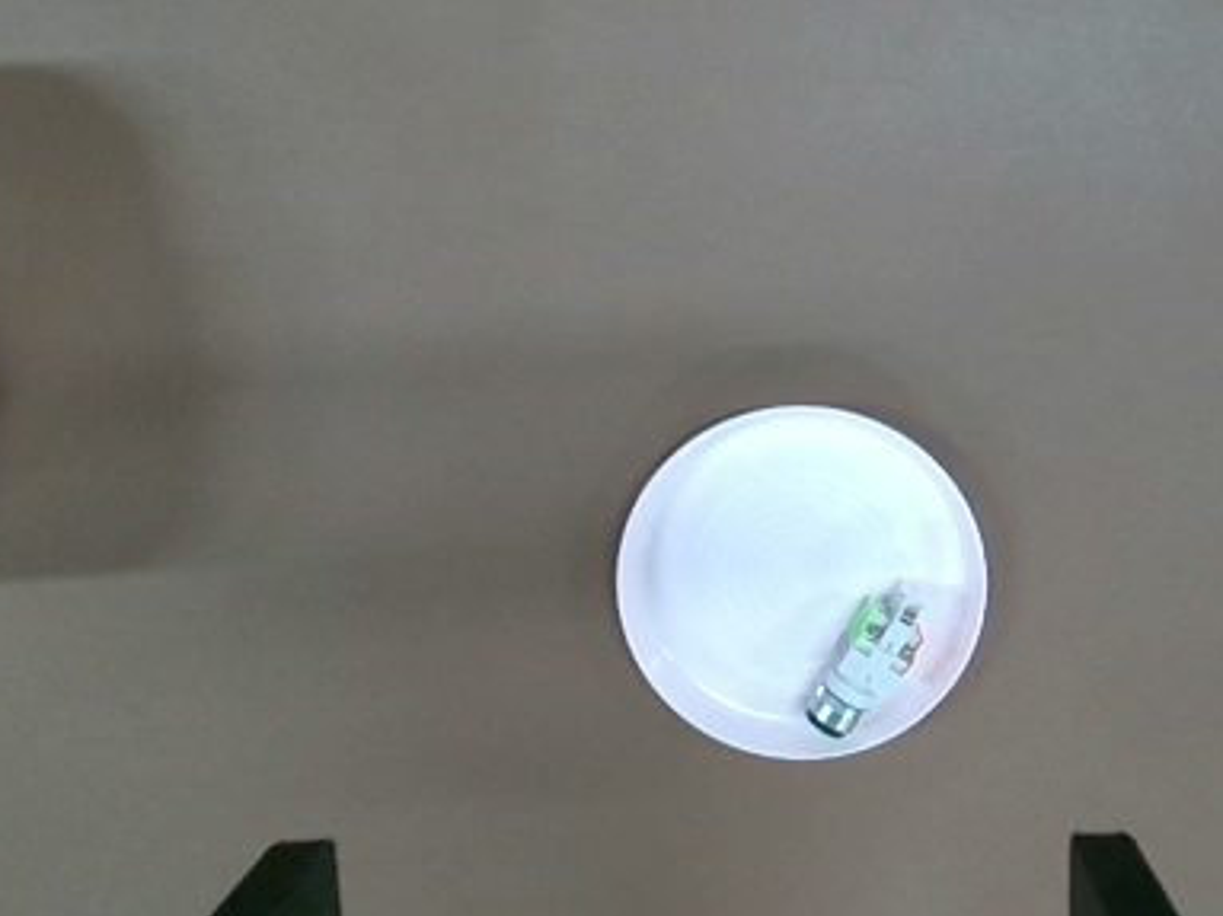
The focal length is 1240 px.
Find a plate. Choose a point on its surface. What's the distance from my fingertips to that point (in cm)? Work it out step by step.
Where the fingertips would meet: pixel (704, 860), depth ≈ 16.4 cm
Plate: pixel (748, 537), depth ≈ 62.3 cm
Ahead = object depth - fingertip depth = 62.3 - 16.4 = 45.9 cm
Right of the fingertips ≈ -0.8 cm
Down from the fingertips ≈ 0.4 cm
Distance = √(ahead² + right² + down²) = √(45.9² + (-0.8)² + 0.4²) = 45.9 cm
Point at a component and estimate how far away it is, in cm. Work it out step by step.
Location: (870, 665)
Edge pixels: (833, 738), (908, 589)
Apparent span = √((908 - 833)² + (738 - 589)²) = 167 px
True span ≈ 8.3 cm
Distance from the camera = focal length · true span / apparent span = 1240 · 8.3 / 167 = 61.6 cm
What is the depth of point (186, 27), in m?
0.589
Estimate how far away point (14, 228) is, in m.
0.608
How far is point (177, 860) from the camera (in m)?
0.669
